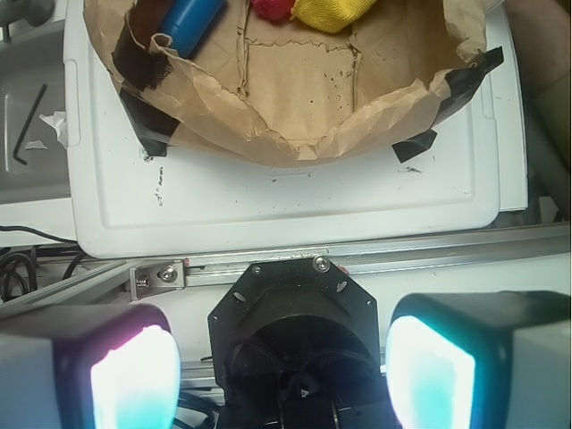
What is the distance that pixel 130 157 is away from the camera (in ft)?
0.889

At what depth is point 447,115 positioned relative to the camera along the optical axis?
7.18 inches

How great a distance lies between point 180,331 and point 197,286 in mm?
47

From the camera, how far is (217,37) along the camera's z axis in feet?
0.860

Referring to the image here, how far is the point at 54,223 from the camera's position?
27.9 centimetres

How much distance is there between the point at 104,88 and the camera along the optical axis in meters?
0.271

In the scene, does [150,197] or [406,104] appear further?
[150,197]

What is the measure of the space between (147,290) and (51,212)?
12.7 centimetres

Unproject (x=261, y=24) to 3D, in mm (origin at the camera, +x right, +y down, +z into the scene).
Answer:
(-10, -180, 265)

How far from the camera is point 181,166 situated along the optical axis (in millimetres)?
272

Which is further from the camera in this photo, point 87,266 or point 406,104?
point 87,266

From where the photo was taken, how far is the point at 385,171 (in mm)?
274

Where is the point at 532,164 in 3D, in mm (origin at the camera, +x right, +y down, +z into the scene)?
(263, -55, 276)

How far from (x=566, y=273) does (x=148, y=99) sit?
0.419 m

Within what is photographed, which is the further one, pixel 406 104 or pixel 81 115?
pixel 81 115

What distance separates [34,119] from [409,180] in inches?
16.20

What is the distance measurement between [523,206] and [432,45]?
0.181 m

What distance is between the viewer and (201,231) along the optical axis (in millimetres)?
271

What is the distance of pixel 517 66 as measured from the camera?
279 mm

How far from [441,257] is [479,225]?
0.162ft

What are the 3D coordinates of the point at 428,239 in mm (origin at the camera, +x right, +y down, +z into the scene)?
(147, 19, 273)
